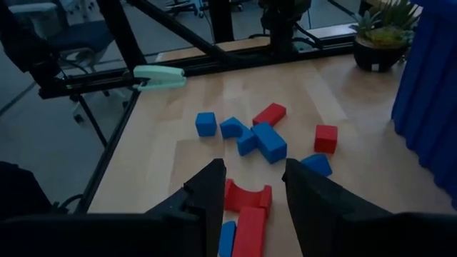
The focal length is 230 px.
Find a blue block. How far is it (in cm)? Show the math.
Location: (272, 145)
Opposite edges: (261, 123), (279, 159)
Apparent span = √((279 − 261)² + (159 − 123)²) = 40 px
Actual span ≈ 6.4 cm
Distance = focal length × actual span ÷ apparent span = 230 × 6.4 ÷ 40 = 36.8 cm
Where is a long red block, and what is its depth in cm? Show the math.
Location: (250, 238)
Opposite edges: (236, 231), (264, 234)
Apparent span = √((264 − 236)² + (234 − 231)²) = 28 px
Actual span ≈ 3.0 cm
Distance = focal length × actual span ÷ apparent span = 230 × 3.0 ÷ 28 = 24.6 cm
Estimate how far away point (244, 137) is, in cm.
35.7
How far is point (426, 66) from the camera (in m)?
0.266
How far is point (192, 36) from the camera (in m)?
0.521
